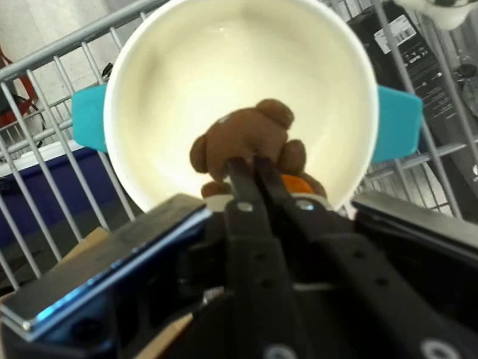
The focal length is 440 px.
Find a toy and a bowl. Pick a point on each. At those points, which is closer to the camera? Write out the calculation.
Toy: pixel (245, 133), depth ≈ 17.7 cm
Bowl: pixel (224, 47), depth ≈ 22.5 cm
Depths: 17.7 < 22.5
Answer: toy
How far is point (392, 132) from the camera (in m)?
0.195
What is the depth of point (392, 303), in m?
0.079
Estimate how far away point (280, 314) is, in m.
0.076
